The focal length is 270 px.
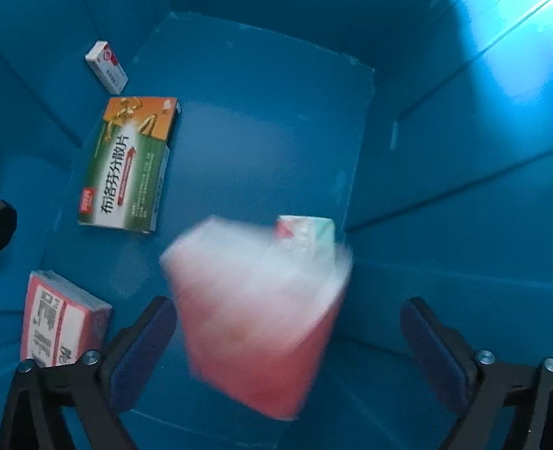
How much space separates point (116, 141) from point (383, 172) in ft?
0.845

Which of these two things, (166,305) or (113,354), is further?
(166,305)

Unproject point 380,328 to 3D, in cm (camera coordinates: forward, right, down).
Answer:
(16.5, 6.9, 7.1)

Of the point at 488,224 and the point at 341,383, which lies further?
the point at 341,383

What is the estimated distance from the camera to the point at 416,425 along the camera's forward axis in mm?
99

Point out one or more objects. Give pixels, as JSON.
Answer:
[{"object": "pink pack", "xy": [256, 315]}]

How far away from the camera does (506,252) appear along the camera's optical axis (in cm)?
9.0

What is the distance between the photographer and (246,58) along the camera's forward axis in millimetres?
282

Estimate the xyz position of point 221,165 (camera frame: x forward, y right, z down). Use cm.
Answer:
(26.1, -5.5, -5.9)

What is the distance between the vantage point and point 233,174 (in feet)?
0.860

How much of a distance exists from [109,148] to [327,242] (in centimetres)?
22.4

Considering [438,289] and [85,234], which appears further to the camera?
[85,234]

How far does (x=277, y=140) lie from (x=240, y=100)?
63 millimetres

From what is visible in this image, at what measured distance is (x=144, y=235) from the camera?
0.242 m

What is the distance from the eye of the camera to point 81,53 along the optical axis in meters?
0.177

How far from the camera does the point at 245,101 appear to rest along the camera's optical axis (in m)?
0.274

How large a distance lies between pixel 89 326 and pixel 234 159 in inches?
8.33

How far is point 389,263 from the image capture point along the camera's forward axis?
0.182 meters
